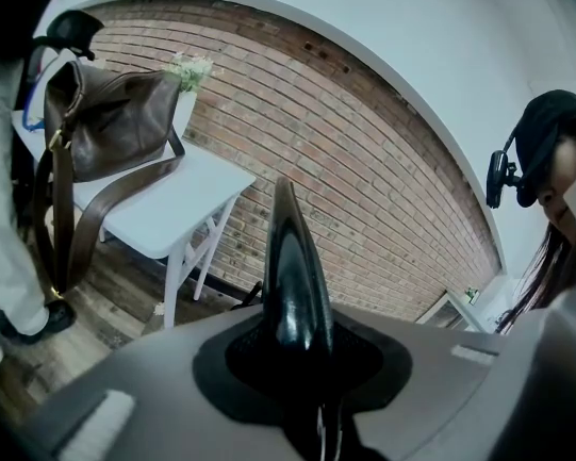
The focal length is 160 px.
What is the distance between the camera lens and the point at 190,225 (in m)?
0.214

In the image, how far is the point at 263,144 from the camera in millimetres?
624

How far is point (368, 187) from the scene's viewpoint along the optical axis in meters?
0.702

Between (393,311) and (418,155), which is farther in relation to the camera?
(393,311)

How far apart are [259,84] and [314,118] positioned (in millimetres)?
274

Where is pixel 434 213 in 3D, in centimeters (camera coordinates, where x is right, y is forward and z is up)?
(90.5, 75.6, 10.0)

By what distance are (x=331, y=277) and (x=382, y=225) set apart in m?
0.432

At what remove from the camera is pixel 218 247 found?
2.755ft

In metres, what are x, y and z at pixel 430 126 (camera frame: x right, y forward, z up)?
(0.677, 0.507, 0.504)

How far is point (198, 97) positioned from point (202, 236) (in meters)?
0.661

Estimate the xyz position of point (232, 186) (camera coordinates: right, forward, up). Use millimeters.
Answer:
(-158, 437, 123)

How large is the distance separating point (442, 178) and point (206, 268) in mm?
1379

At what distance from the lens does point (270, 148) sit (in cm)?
63.2

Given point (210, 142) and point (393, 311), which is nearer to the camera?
point (210, 142)

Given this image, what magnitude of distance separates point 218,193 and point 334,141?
0.540 m

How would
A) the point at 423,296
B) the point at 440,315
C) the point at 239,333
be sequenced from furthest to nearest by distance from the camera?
1. the point at 440,315
2. the point at 423,296
3. the point at 239,333

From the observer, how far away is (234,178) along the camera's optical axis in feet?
1.681

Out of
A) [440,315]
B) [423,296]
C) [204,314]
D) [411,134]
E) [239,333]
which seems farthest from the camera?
[440,315]

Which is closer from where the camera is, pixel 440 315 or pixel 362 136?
pixel 362 136

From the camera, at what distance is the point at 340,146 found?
625 mm

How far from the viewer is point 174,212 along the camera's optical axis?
21.4 cm

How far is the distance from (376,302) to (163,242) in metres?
1.340

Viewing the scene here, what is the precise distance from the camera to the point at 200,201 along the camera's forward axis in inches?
10.95
